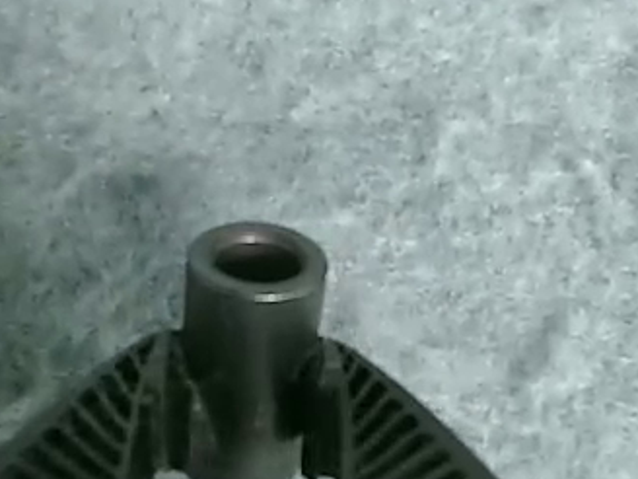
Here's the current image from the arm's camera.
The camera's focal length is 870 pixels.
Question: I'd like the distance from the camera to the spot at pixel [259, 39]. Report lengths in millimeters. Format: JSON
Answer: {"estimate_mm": 182}

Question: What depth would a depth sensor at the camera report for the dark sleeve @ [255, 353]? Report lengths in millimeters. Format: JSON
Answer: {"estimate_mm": 120}

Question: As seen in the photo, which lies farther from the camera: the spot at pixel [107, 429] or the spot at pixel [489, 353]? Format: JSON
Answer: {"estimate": "spot at pixel [489, 353]"}

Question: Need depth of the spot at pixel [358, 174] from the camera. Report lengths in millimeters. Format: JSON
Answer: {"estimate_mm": 174}

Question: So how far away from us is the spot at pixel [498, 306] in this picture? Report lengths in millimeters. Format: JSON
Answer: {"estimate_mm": 167}

